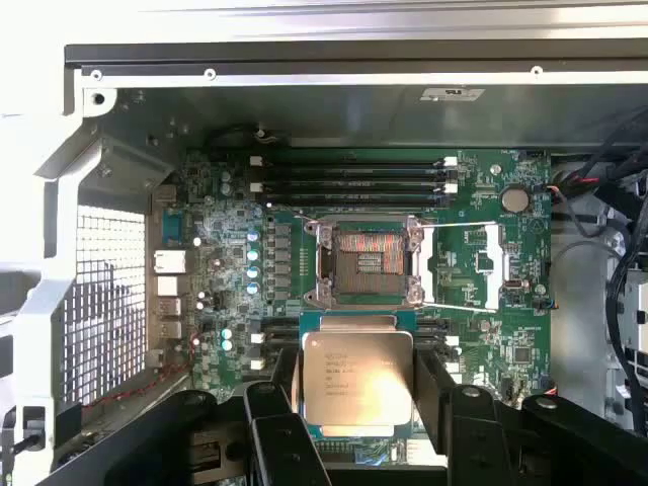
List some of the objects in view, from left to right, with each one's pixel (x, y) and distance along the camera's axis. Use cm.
red wire: [171, 371]; 30.9 cm
black RAM slot: [268, 321]; 31.6 cm
black RAM slot: [272, 342]; 31.5 cm
black RAM slot: [274, 329]; 31.5 cm
black RAM slot: [281, 176]; 31.7 cm
black RAM slot: [291, 190]; 31.7 cm
black RAM slot: [301, 164]; 31.7 cm
metal CPU socket: [357, 379]; 13.8 cm
metal CPU socket: [367, 261]; 31.0 cm
black RAM slot: [423, 323]; 31.2 cm
black RAM slot: [439, 201]; 30.0 cm
green computer motherboard: [454, 245]; 31.4 cm

